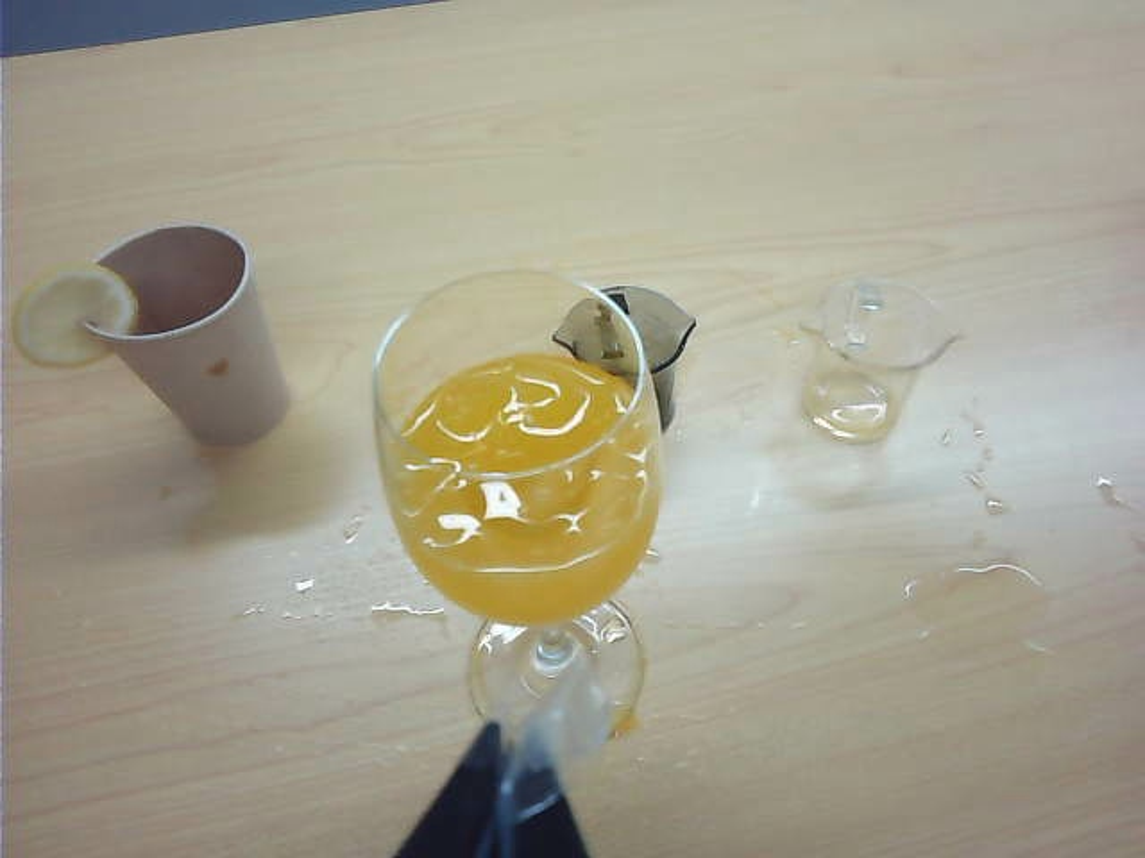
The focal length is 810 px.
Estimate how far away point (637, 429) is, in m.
0.22
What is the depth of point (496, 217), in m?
0.53
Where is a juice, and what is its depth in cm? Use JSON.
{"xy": [526, 487], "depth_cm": 20.2}
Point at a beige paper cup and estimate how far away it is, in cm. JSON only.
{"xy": [201, 347], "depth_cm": 35.8}
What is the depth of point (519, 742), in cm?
33.2
